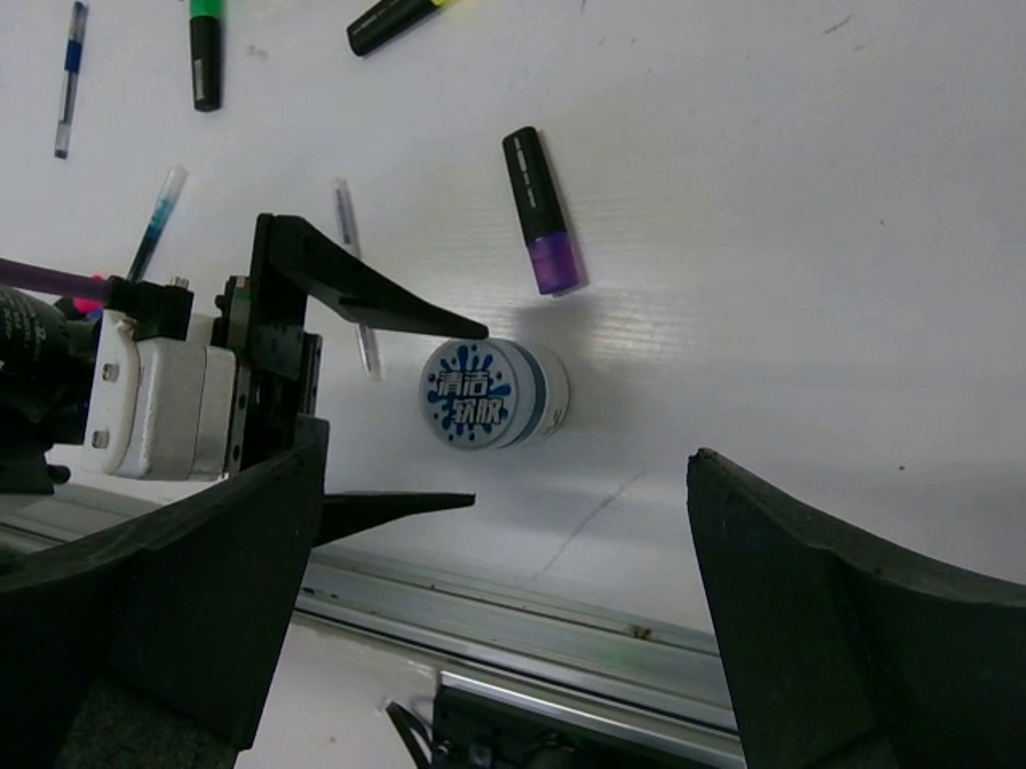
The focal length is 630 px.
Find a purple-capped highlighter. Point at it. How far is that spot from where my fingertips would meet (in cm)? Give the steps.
Where the fingertips would meet: at (502, 460), depth ≈ 14.9 cm
Purple-capped highlighter: at (542, 225), depth ≈ 38.4 cm
Forward = object depth − fingertip depth = 38.4 − 14.9 = 23.5 cm
Right of the fingertips ≈ 1.5 cm
Down from the fingertips ≈ -11.3 cm
Total distance = √(forward² + right² + down²) = √(23.5² + 1.5² + (-11.3)²) = 26.1 cm
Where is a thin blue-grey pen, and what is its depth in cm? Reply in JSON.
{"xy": [76, 36], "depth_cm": 61.2}
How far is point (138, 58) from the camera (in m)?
0.57
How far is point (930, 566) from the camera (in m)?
0.08
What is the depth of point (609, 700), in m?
0.40
